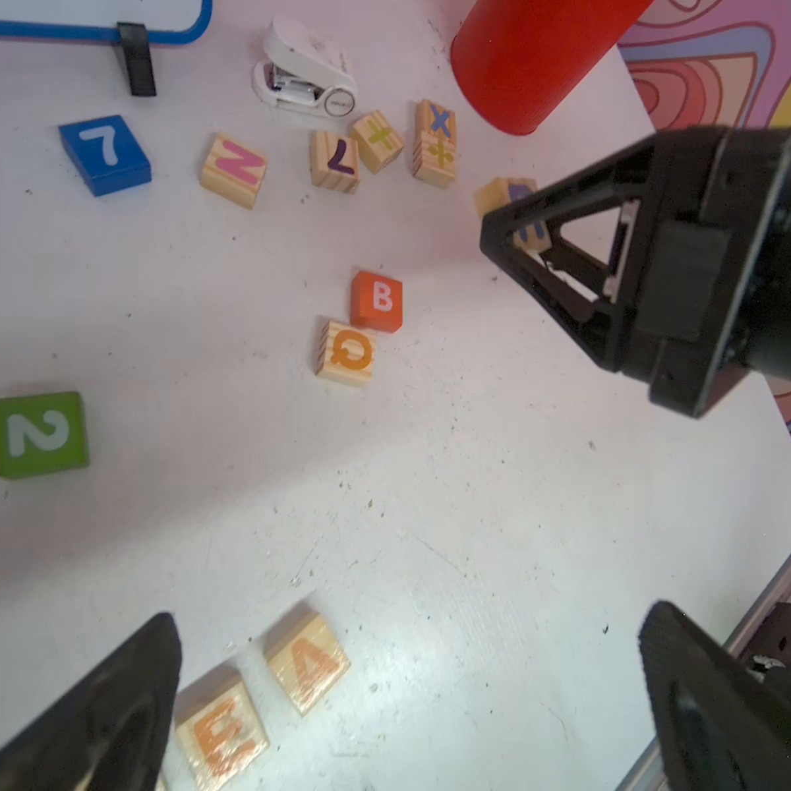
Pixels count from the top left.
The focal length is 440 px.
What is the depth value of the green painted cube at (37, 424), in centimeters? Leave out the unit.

18.2

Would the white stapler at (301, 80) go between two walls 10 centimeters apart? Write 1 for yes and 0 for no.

1

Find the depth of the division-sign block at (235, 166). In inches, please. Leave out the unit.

9.9

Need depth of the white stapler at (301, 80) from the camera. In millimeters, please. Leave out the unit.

286

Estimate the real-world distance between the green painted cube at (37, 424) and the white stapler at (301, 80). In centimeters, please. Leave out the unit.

24.2

